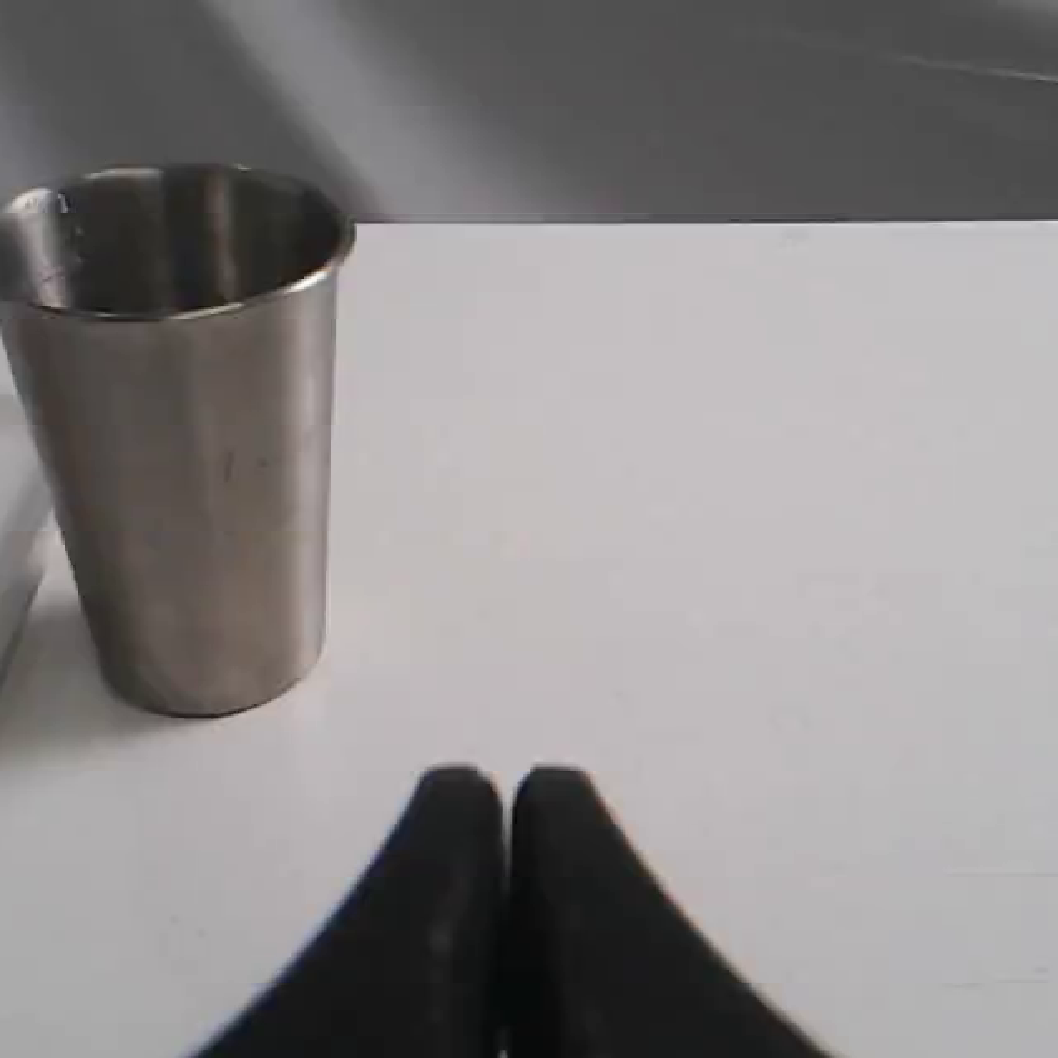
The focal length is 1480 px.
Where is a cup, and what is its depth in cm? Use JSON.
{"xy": [153, 271], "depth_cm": 37.6}
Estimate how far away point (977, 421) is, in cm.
53.1
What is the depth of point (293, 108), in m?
0.887
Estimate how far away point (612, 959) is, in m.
0.089
